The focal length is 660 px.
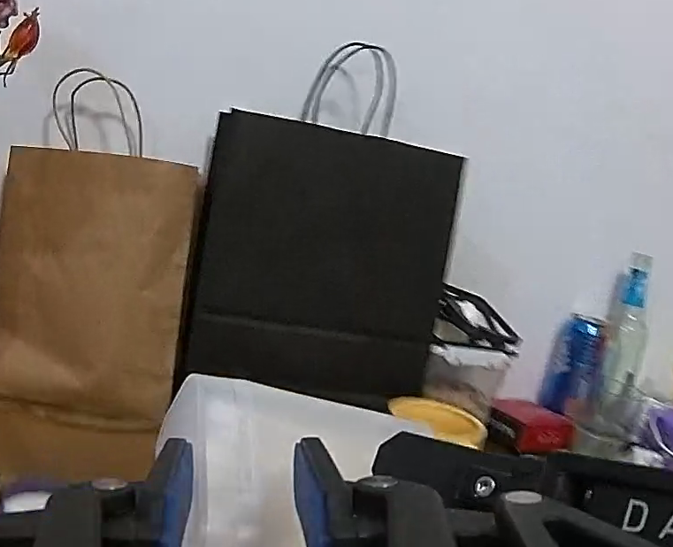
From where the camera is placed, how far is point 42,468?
46.7 cm

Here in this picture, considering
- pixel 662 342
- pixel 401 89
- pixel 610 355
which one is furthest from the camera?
pixel 662 342

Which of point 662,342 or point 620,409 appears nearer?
point 620,409

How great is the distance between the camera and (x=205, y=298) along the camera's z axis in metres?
0.64

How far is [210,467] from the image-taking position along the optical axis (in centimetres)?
13.9

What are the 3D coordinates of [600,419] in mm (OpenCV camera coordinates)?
(347, 185, 795)

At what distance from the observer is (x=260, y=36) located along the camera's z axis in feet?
2.32

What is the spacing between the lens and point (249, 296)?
0.65 m

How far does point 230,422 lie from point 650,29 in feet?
3.06

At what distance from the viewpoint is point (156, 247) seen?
2.145ft

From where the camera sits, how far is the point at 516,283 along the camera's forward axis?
33.54 inches

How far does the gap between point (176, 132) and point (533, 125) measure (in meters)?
0.45

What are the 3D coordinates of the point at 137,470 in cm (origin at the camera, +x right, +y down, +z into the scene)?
(-15.7, 15.8, 49.4)

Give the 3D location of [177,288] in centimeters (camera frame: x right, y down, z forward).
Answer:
(-16.2, 1.5, 65.9)

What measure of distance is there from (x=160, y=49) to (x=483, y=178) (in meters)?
0.42

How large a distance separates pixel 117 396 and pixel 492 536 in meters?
0.61

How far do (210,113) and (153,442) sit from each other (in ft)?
1.24

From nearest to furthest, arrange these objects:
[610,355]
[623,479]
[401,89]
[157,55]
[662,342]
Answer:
[623,479] → [157,55] → [401,89] → [610,355] → [662,342]

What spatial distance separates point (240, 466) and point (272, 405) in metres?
0.02

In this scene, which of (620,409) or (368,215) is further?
(620,409)

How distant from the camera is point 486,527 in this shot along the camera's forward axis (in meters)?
0.10

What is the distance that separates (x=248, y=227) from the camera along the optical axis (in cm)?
63.6

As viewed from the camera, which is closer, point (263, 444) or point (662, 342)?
point (263, 444)
